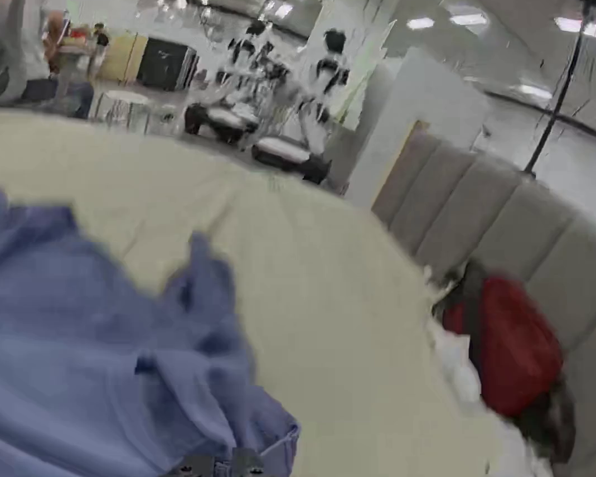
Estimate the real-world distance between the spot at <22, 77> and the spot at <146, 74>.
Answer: Just about 6.01 meters.
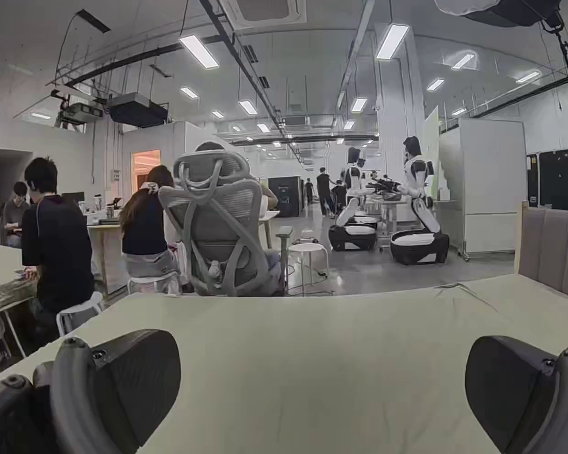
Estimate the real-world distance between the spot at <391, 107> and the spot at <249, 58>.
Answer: Just about 3.98 meters.
